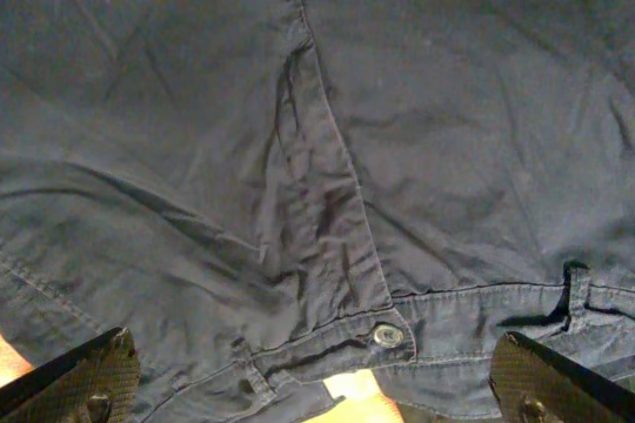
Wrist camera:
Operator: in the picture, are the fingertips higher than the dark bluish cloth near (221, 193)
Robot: No.
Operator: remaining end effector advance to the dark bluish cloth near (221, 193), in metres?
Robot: 0.167 m ahead.
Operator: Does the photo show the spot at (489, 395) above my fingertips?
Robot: No.
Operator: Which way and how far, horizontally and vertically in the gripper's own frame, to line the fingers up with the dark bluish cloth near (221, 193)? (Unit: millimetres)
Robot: The sideways and vertical offset from the gripper's axis to the dark bluish cloth near (221, 193) is 63 mm left and 25 mm down.
